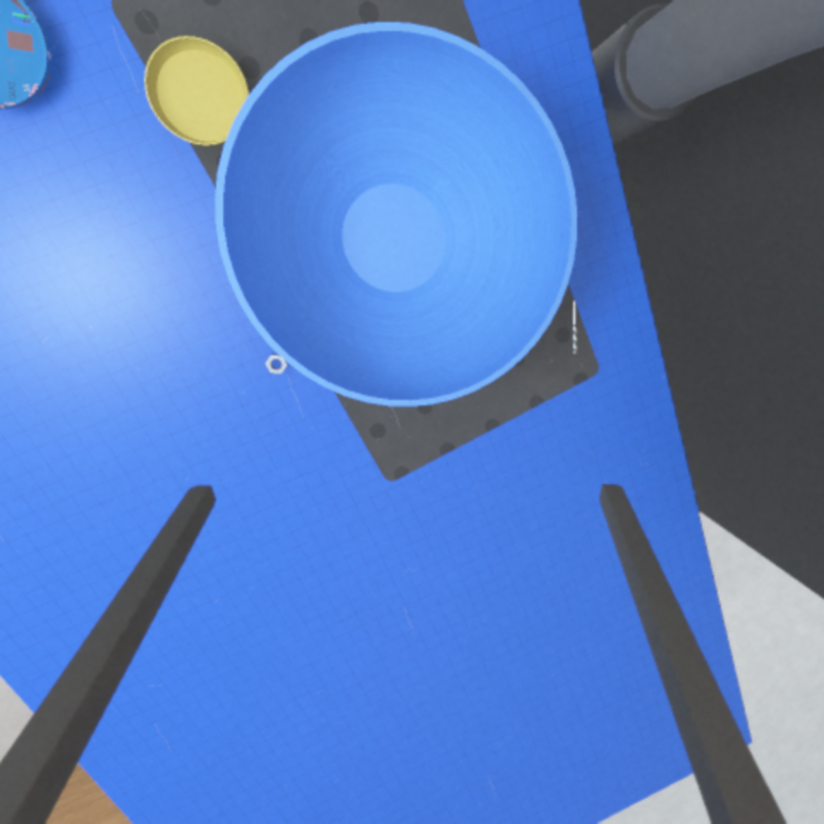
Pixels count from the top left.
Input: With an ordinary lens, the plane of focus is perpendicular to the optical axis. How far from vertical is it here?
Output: ~73°
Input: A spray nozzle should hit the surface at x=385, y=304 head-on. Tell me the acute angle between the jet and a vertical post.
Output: ~38°
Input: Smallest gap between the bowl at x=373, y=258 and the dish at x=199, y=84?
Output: ~2.2 in
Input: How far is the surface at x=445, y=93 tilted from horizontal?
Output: ~61°
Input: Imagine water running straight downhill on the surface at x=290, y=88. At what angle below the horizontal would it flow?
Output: ~77°
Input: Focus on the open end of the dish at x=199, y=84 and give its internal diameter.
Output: ~2.8 in
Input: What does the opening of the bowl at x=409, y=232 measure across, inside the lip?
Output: ~9.4 in
